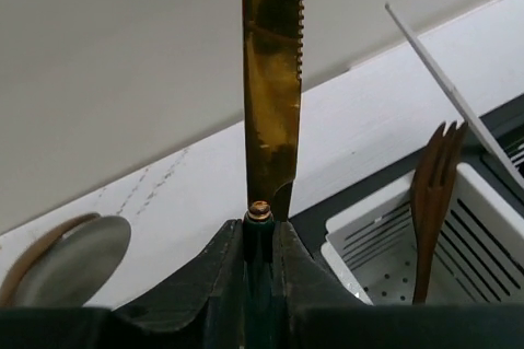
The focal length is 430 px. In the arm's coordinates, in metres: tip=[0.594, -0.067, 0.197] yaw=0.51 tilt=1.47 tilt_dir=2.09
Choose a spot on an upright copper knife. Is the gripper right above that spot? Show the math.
Upright copper knife: pixel (274, 57)
Going straight down, the gripper lands at: (257, 231)
Gap right in the picture: about 0.010 m
Gap up in the picture: about 0.021 m
Picture right, in the arm's axes = (cos(yaw), sin(yaw)) = (cos(0.51), sin(0.51)) = (0.873, 0.488)
Picture up, in the arm's axes = (-sin(yaw), cos(yaw)) = (-0.488, 0.873)
Move = gap right * picture right + gap up * picture up = 0.010 * (0.873, 0.488) + 0.021 * (-0.488, 0.873) = (-0.002, 0.023) m
New position = tip + move = (0.594, -0.067) + (-0.002, 0.023) = (0.592, -0.044) m
Distance to move = sqrt((-0.002)^2 + 0.023^2) = 0.023 m
Lined up (within 0.02 m)? 0.023 >= 0.02, so no
